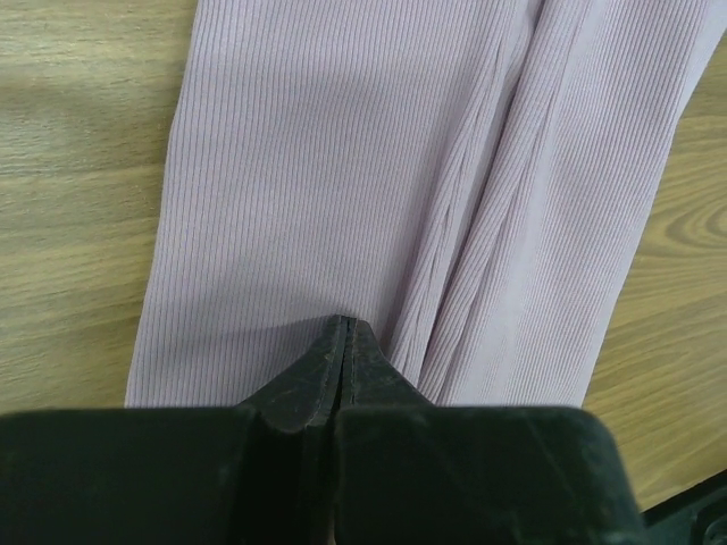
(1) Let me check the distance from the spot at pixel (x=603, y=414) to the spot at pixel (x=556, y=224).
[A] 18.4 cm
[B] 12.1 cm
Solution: B
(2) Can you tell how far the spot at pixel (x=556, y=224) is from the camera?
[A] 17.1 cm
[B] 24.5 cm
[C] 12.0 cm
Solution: A
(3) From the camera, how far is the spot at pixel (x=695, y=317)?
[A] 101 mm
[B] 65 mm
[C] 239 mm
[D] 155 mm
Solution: C
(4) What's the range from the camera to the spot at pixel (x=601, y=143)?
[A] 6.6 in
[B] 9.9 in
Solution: A
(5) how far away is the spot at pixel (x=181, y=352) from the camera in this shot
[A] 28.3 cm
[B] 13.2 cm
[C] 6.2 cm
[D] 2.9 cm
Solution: B
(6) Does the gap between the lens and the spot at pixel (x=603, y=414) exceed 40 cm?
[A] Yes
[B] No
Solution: B
